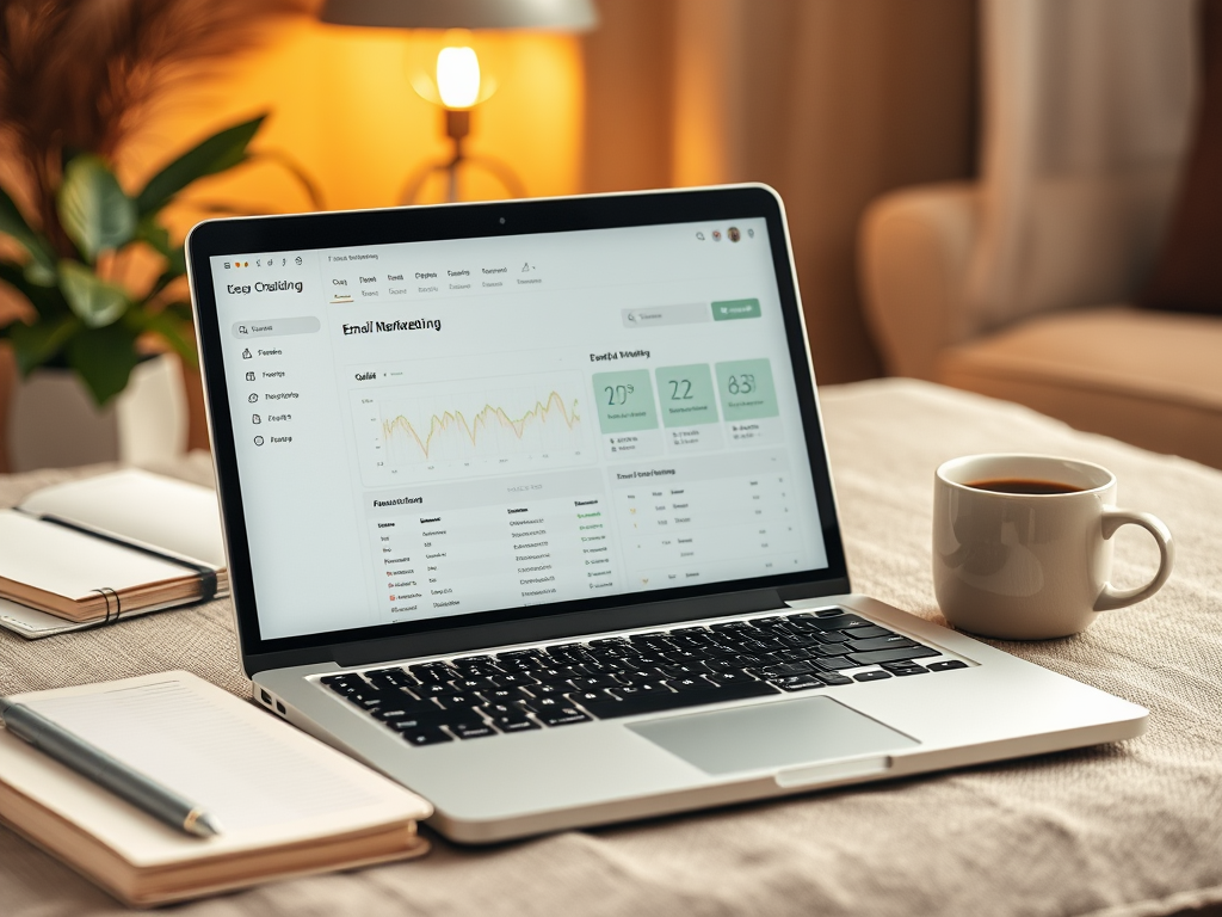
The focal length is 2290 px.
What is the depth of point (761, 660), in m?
0.866
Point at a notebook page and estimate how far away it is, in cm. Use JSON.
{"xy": [141, 512], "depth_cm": 106.0}
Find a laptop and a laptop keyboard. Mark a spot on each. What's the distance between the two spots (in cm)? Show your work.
Laptop: pixel (568, 515), depth ≈ 91.6 cm
Laptop keyboard: pixel (633, 672), depth ≈ 85.1 cm
Difference across the image ≈ 6.2 cm
Depth difference = 91.6 − 85.1 = 6.5 cm
Distance = √(difference across the image² + depth difference²) = √(6.2² + 6.5²) = 9.0 cm
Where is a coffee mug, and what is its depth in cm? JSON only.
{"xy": [1031, 546], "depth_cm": 91.3}
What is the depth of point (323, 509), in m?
0.882
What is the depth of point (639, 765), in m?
0.774
